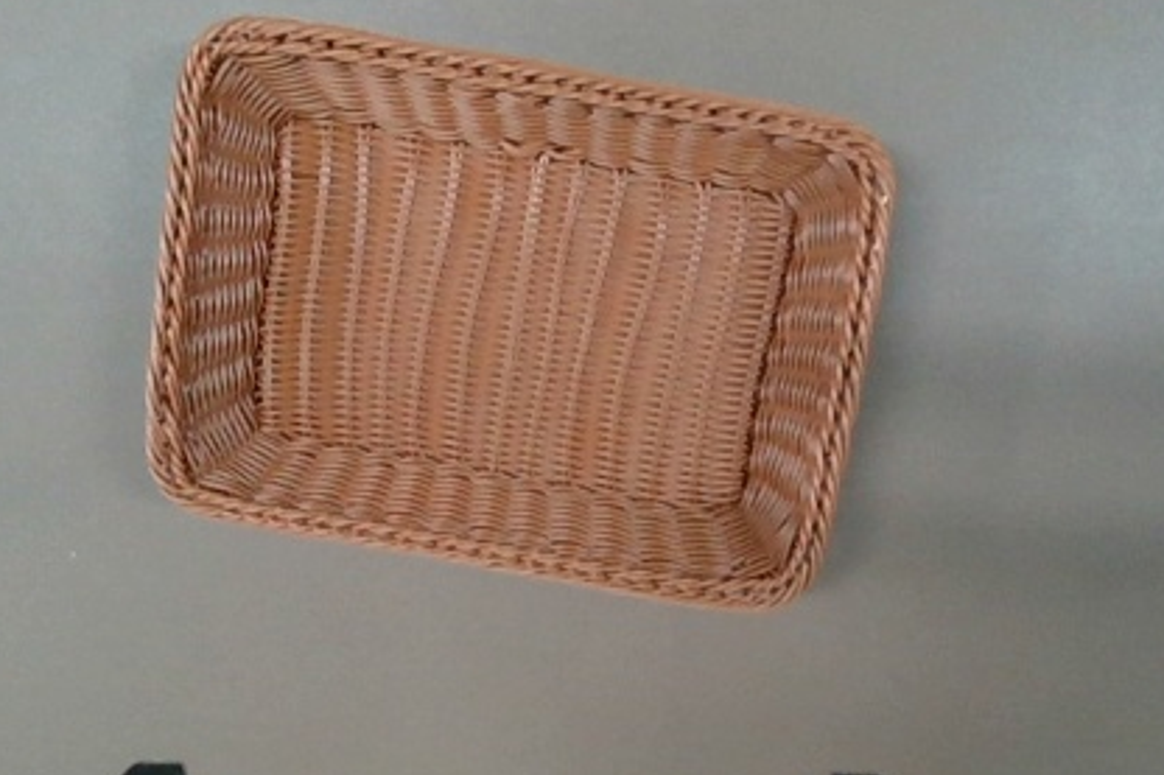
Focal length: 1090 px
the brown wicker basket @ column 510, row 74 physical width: 0.244 m
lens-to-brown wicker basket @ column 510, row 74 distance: 0.512 m
